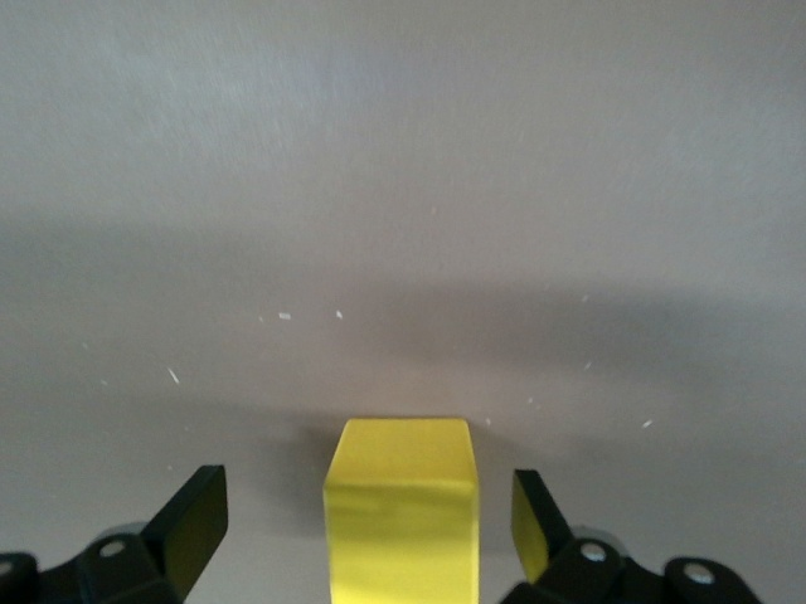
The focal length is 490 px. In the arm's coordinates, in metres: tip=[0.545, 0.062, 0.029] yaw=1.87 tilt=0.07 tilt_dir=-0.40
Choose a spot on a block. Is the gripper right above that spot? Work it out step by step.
Block: at (403, 519)
Spot straight below the gripper: (374, 481)
Offset right in the image ≈ 0.011 m
Offset up in the image ≈ -0.005 m
Image right, in the arm's axes = (cos(yaw), sin(yaw)) = (cos(1.87), sin(1.87)) = (-0.295, 0.956)
Image up, in the arm's axes = (-sin(yaw), cos(yaw)) = (-0.956, -0.295)
Move = offset right × image right + offset up × image up = 0.011 × (-0.295, 0.956) + (-0.005) × (-0.956, -0.295) = (0.002, 0.012) m
New position = tip + move = (0.545, 0.062) + (0.002, 0.012) = (0.547, 0.074) m
Distance to move = √(0.002² + 0.012²) = 0.012 m
Lined up (within 0.02 m)? 0.012 < 0.02, so yes
